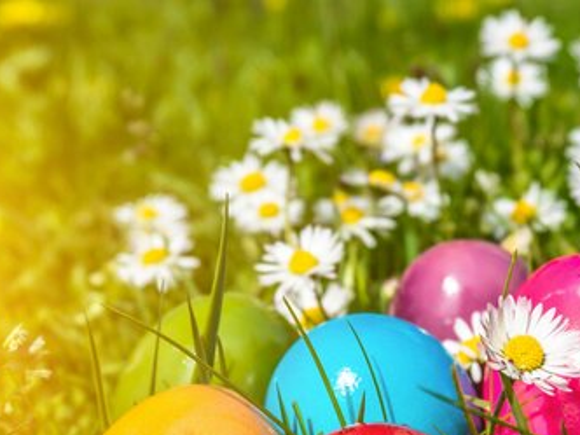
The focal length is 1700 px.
I'd like the distance from the camera to the pink egg at pixel <579, 399>.
346 millimetres
Estimate the distance between the camera and the blue egg at pixel <371, 379>.
363 millimetres
